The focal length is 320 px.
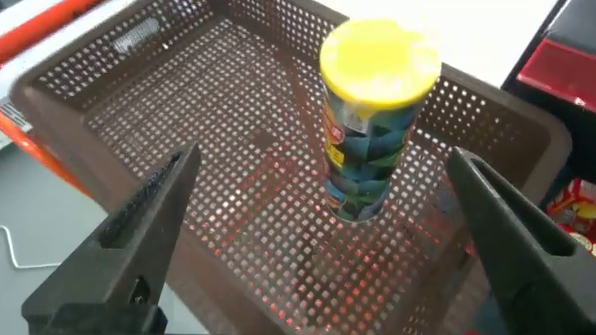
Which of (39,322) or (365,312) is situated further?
(365,312)

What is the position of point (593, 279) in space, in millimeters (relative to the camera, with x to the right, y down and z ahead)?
(66, 25, 70)

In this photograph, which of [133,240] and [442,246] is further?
[442,246]

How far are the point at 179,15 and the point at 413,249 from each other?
0.452m

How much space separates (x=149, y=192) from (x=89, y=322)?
4.4 cm

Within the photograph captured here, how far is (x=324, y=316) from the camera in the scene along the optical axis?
1.061ft

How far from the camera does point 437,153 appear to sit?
1.268 ft

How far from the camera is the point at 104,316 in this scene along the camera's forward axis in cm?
6.2

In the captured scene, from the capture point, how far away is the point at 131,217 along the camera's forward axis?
0.090 meters

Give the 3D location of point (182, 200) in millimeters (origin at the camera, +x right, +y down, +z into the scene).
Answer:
(-40, 12, 111)

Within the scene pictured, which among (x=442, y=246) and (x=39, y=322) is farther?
(x=442, y=246)

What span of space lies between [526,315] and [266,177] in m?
0.324

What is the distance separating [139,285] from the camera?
0.078m

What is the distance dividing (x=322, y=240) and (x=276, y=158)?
0.115 meters

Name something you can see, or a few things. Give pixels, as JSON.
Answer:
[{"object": "can", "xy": [370, 141]}]

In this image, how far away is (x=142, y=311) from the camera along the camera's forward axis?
0.212ft

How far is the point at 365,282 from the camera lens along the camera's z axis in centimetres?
33.6

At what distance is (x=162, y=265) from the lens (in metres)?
0.093
